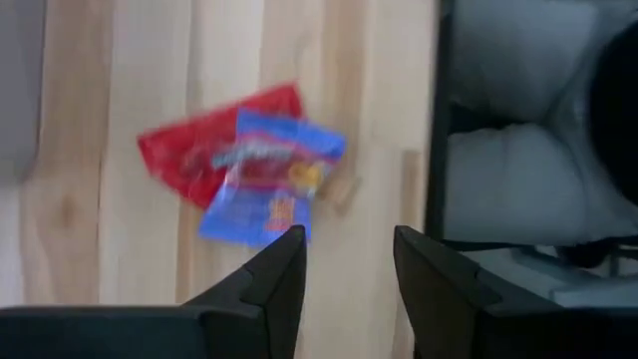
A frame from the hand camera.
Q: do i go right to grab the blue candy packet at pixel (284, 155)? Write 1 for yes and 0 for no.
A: 0
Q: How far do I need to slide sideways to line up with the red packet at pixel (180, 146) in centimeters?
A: Left by 10.2 cm
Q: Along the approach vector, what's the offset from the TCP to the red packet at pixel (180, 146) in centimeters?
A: ~10.7 cm
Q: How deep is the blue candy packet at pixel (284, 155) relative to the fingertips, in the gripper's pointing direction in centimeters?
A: ~11.1 cm
